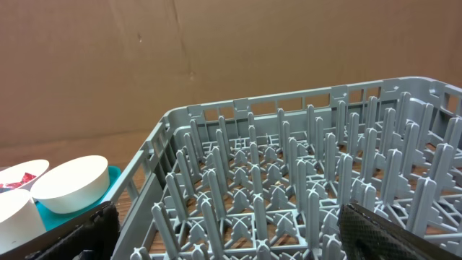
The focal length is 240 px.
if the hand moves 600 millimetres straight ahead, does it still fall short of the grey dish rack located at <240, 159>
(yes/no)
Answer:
no
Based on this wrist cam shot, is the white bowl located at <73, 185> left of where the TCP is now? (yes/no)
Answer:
yes
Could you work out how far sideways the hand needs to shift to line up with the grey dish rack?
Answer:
18 millimetres to the right
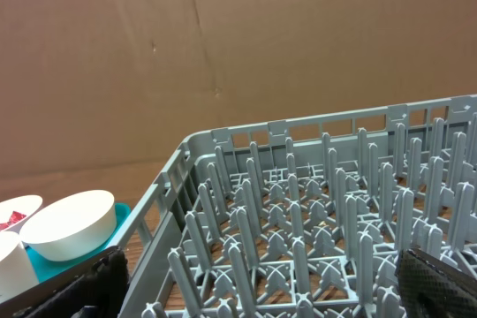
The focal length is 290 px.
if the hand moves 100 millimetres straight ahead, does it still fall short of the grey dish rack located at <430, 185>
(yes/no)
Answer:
yes
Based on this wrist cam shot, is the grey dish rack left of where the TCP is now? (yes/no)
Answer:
no
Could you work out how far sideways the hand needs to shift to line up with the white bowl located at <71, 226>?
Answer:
256 millimetres to the left
